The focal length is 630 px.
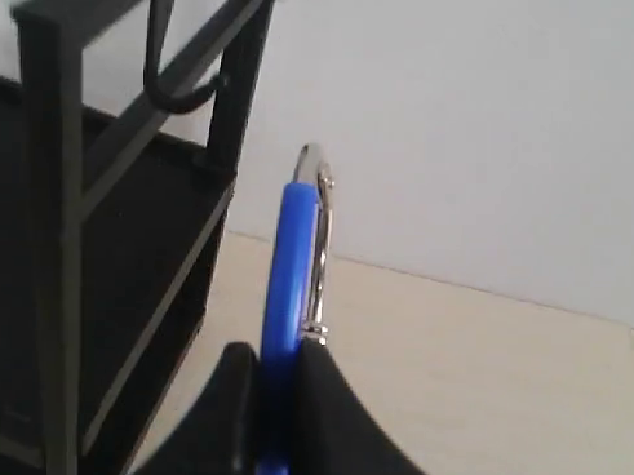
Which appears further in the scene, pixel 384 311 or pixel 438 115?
pixel 384 311

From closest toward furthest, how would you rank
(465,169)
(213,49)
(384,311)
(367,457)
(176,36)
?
(367,457)
(213,49)
(176,36)
(465,169)
(384,311)

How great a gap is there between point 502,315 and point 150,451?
1.200ft

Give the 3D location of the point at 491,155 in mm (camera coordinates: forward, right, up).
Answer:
(538, 144, 68)

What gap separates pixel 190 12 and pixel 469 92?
0.223 metres

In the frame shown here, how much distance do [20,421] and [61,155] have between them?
0.546ft

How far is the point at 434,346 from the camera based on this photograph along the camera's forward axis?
597 millimetres

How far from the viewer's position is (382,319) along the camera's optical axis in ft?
1.985

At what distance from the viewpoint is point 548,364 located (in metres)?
0.618

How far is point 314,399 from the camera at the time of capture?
0.093 m

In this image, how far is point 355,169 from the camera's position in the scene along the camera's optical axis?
1.842 feet

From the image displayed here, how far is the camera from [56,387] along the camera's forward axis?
235 mm

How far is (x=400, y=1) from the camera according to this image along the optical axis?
1.492 feet

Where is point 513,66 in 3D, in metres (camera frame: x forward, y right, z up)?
(0.482, 0.145, 0.127)

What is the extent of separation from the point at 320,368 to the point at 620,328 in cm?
65.4

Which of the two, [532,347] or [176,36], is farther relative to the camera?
[532,347]

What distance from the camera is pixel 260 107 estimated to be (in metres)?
0.525
